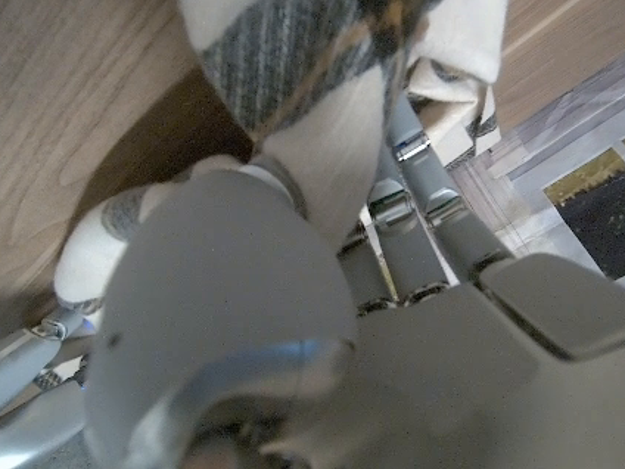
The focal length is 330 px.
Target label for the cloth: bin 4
(1) Point [606, 134] farther than point [192, 83] by?
Solution: 17.9 cm
(2) Next, the distance between point [606, 134] and point [44, 59].
Solution: 50.4 cm
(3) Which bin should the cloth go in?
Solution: Bin 4
(4) Can you measure point [192, 83] to the table at [5, 137]?
Solution: 8.9 cm
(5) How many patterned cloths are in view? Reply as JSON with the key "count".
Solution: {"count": 1}
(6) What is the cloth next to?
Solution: The grey robot fingers
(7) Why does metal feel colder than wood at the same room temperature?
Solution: Metal conducts heat away from your skin faster than wood does.
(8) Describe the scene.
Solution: A grey metallic robot hand is seen close up, with a white, grey and tan patterned cloth by its fingers. Behind it is a wood-grain surface, and more metallic fingers show at the lower left. At the right edge there is a paler area with a dark and gold patch.
(9) For the table at [5, 137] and point [599, 269], which is farther from the camera?
Solution: Point [599, 269]
